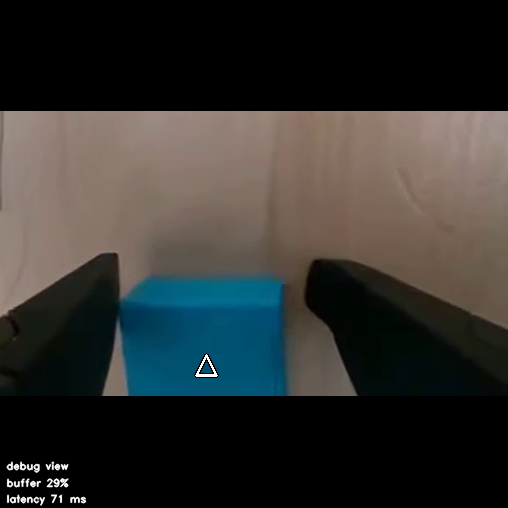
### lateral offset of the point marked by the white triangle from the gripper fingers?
left 0.7 centimeters

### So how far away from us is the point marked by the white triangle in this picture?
8.9 centimeters

